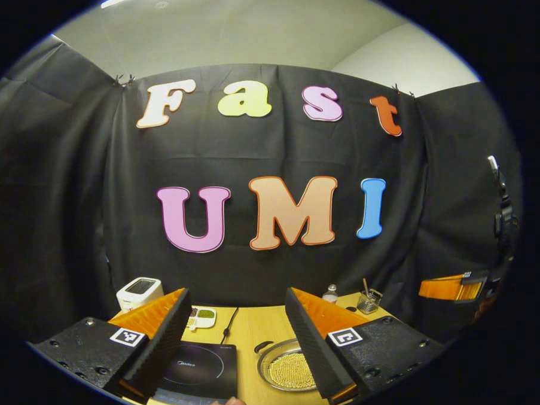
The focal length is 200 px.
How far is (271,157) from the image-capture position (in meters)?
0.686

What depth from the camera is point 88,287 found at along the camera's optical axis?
17.89 inches

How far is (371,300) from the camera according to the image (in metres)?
0.575

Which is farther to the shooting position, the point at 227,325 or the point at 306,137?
the point at 306,137

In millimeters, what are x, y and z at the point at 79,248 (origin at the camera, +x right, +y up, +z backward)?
(-755, -216, -454)

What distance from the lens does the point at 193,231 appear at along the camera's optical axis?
66.2 cm

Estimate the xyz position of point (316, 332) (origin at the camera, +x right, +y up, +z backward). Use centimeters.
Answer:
(2.8, -7.6, -7.7)

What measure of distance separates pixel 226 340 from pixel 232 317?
142mm

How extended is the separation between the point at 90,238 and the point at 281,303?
0.889m

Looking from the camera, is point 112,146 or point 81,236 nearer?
point 81,236

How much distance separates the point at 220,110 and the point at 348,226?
73.9 centimetres

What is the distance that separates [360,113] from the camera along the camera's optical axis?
0.720 meters

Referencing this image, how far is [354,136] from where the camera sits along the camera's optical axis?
28.55 inches

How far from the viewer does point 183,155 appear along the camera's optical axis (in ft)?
2.139

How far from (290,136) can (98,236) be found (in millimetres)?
936

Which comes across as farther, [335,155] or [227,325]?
[335,155]

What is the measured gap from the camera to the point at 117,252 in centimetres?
60.7
